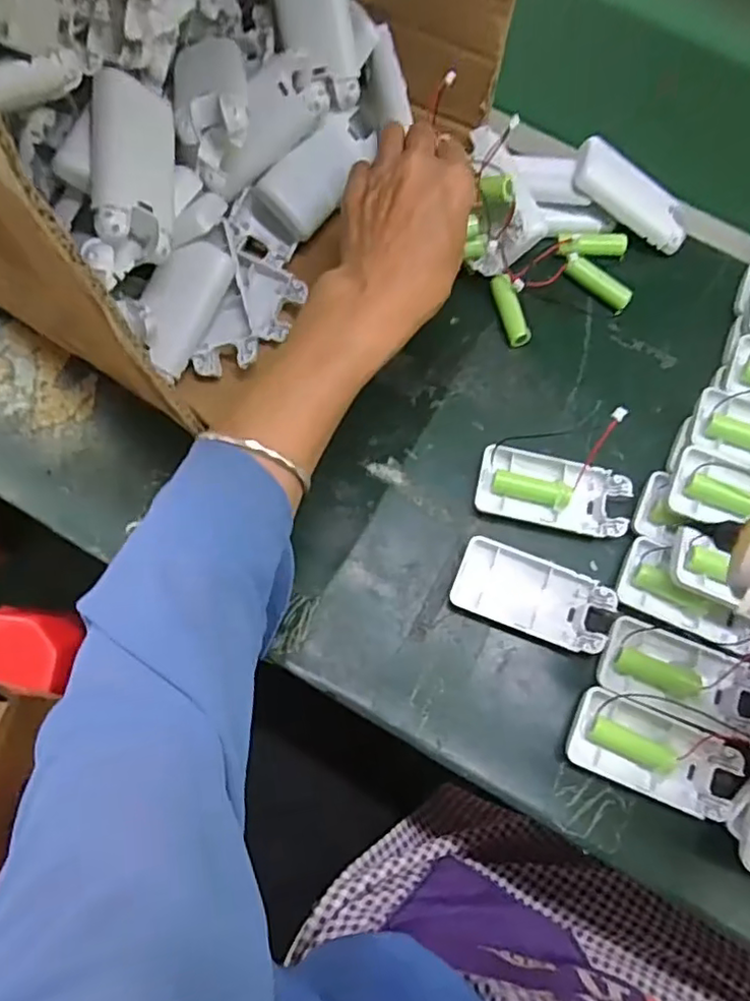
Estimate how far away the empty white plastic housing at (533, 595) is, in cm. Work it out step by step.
Endpoints: (458, 568), (610, 627)
Physical size ≈ 9.9 cm
Size in the image = sqrt((610 - 458)^2 + (627 - 568)^2) = 163 px
Focal length ≈ 630 px
Distance from the camera = focal length * physical size / size in the image = 630 * 9.9 / 163 = 38.3 cm
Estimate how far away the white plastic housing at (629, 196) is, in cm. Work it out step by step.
Endpoints: (577, 153), (684, 240)
Physical size ≈ 9.6 cm
Size in the image = sqrt((684 - 577)^2 + (240 - 153)^2) = 138 px
Distance from the camera = focal length * physical size / size in the image = 630 * 9.6 / 138 = 43.8 cm
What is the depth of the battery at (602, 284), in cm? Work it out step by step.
Endpoints: (567, 258), (628, 305)
Physical size ≈ 5.4 cm
Size in the image = sqrt((628 - 567)^2 + (305 - 258)^2) = 77 px
Distance from the camera = focal length * physical size / size in the image = 630 * 5.4 / 77 = 44.2 cm
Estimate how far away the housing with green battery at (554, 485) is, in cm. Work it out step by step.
Endpoints: (477, 475), (631, 511)
Physical size ≈ 9.9 cm
Size in the image = sqrt((631 - 477)^2 + (511 - 475)^2) = 158 px
Distance from the camera = focal length * physical size / size in the image = 630 * 9.9 / 158 = 39.5 cm
